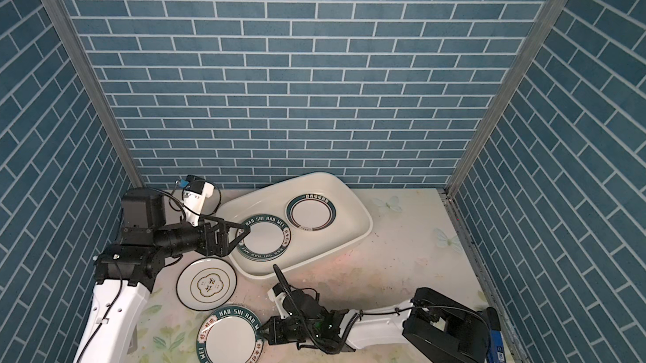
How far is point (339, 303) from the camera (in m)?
0.959
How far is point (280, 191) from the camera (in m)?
1.128
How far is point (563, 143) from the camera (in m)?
0.775
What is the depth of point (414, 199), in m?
1.224
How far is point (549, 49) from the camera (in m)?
0.821
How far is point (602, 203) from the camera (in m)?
0.676
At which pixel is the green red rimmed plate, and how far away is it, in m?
(310, 212), 1.164 m
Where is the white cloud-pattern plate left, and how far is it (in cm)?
(204, 284), 97.5 cm
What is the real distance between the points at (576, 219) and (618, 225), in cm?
9.2
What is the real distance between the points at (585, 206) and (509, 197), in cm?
24.4
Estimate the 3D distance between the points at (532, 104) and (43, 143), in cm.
125.0
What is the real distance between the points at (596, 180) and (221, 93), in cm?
94.5
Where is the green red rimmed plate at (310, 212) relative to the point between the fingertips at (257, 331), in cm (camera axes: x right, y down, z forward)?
16.3, -31.8, 31.0
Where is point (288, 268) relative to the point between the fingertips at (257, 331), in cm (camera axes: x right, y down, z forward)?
8.3, -15.6, 6.4
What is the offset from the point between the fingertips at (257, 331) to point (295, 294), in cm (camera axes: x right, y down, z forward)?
9.6, -12.7, -13.2
